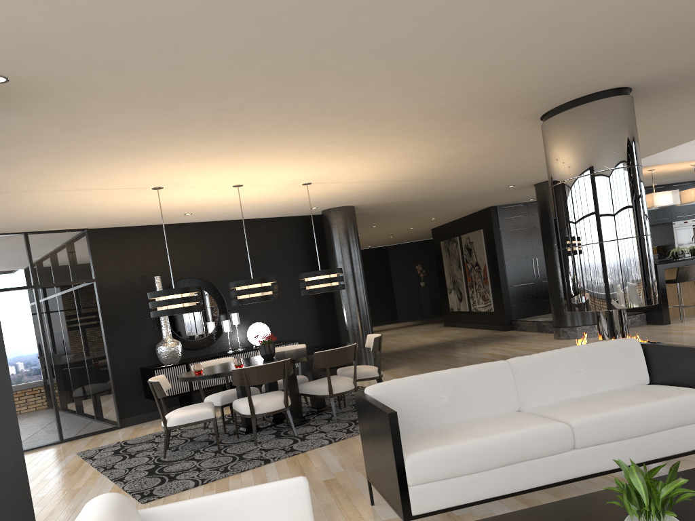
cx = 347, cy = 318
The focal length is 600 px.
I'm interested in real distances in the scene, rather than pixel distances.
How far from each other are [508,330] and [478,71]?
376 inches

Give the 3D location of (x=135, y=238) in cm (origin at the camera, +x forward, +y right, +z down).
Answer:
(839, -297, -111)

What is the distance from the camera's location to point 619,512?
7.94 ft

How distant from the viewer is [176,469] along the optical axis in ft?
18.0

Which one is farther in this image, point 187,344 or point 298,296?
point 298,296

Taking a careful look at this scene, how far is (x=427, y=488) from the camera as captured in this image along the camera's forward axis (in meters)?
3.12

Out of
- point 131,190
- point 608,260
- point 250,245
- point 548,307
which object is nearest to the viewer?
point 608,260

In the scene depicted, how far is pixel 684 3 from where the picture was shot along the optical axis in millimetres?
3428

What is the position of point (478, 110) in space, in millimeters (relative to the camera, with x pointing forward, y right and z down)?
(5045, 1106, -1749)

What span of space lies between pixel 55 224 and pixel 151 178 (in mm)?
2411

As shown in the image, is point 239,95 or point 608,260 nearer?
point 239,95

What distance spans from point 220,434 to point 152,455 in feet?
2.62

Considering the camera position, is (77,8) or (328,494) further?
(328,494)

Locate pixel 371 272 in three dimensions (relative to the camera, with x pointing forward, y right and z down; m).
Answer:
(20.88, 0.84, -1.59)

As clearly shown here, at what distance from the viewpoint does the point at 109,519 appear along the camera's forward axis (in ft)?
5.81

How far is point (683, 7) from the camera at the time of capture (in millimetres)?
3487

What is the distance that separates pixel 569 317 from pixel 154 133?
7956mm

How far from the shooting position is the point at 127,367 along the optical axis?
8249mm

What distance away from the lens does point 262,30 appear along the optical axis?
2.96 m

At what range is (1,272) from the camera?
7.44 m

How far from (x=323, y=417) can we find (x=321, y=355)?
0.85 meters

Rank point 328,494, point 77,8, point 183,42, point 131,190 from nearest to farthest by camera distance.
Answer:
point 77,8 < point 183,42 < point 328,494 < point 131,190

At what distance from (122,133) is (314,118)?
1.40m
